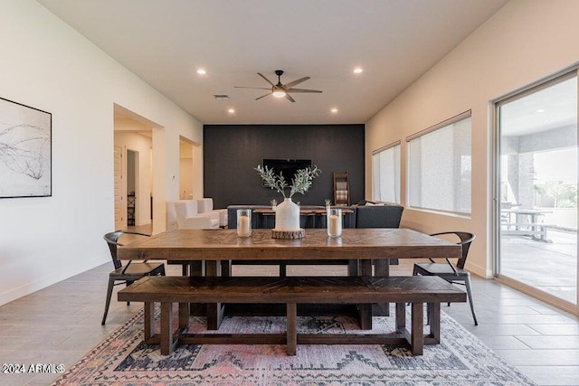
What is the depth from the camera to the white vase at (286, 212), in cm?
235.2
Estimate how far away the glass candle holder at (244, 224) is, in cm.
238.7
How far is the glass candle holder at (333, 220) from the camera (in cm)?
234.8
